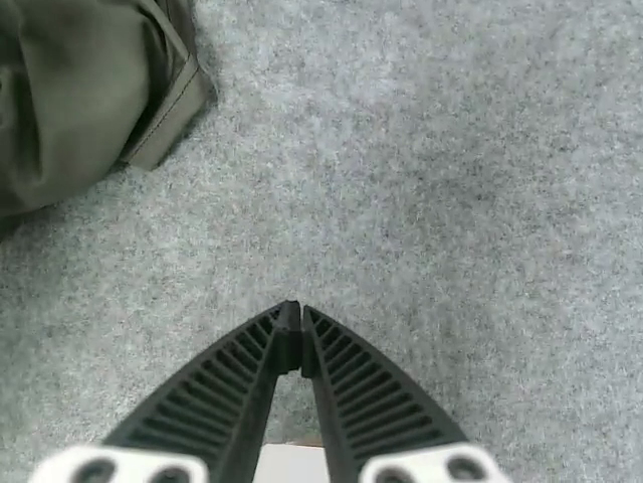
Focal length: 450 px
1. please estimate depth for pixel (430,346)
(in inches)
9.9 in
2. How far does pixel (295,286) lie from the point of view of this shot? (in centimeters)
25.1 cm
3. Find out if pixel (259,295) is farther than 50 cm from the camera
No
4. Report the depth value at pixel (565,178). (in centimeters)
25.8 cm
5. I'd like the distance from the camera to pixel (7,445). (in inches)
9.6 in
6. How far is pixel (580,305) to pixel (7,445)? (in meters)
0.324 m
